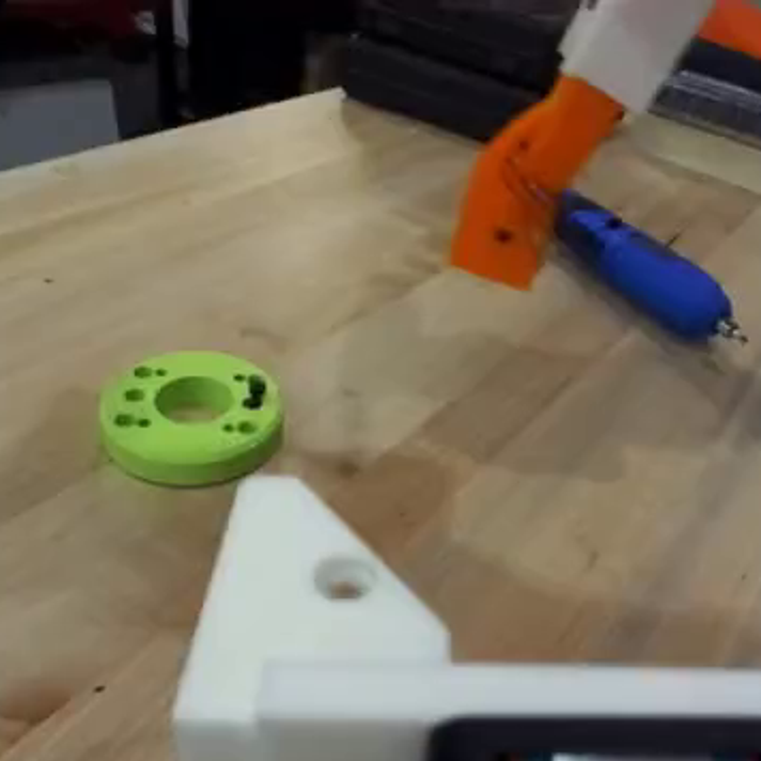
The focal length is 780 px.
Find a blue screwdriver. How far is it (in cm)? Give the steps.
Position in the image: (633, 263)
Edges: (631, 301), (667, 248)
Size in the image = sqrt((667 - 631)^2 + (301 - 248)^2) = 64 px
Actual size: about 4.5 cm
Depth = focal length * actual size / size in the image = 780 * 4.5 / 64 = 54.8 cm
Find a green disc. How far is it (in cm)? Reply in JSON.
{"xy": [191, 409], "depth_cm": 40.8}
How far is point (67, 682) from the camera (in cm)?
28.9
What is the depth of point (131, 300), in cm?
48.7
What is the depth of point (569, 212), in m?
0.615
